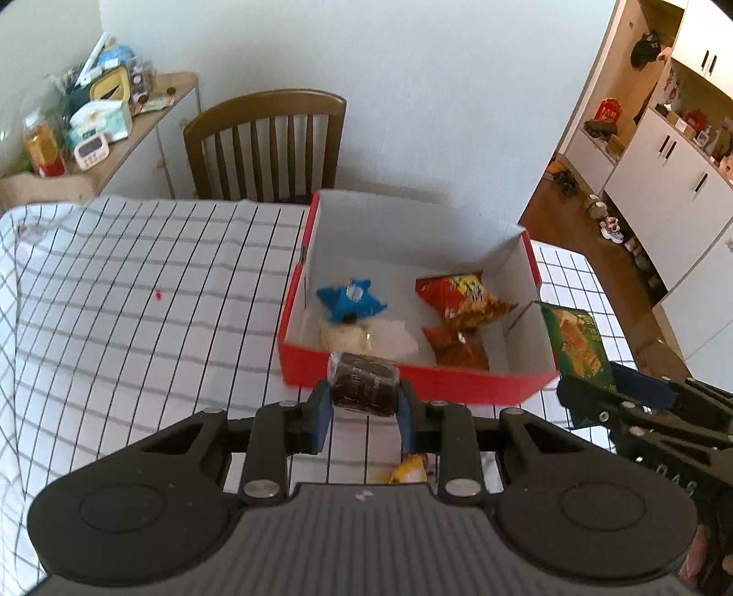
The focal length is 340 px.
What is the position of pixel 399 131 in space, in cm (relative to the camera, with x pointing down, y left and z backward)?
(-58.7, -12.5, -105.2)

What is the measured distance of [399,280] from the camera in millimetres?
470

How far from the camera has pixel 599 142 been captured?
204.2cm

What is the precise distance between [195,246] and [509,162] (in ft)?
3.754

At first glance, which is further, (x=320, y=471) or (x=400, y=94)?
(x=400, y=94)

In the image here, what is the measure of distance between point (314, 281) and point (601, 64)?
3.025m

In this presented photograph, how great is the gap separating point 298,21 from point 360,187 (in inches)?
26.19

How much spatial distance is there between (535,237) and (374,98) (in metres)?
1.361

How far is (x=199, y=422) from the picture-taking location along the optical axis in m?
0.085

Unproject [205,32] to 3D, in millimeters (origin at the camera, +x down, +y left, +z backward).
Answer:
(-822, 475, -702)

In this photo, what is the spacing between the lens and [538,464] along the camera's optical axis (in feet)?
0.206

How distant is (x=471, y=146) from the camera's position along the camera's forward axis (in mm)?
1095

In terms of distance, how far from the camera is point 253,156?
0.884 m

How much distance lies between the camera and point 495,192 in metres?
1.262

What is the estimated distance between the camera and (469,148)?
1.098 metres

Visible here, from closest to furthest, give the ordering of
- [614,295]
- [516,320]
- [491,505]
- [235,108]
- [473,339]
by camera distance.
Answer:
[491,505] < [473,339] < [516,320] < [235,108] < [614,295]

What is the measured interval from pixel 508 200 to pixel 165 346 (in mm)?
1342

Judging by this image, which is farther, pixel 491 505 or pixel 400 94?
pixel 400 94

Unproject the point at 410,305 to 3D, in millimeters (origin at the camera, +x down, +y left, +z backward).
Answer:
(-1, -63, -450)

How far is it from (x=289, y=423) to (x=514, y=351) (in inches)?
14.79

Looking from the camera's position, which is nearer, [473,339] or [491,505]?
[491,505]

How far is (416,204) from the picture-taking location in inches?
16.08

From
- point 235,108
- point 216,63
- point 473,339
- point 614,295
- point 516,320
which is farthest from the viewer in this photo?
point 614,295
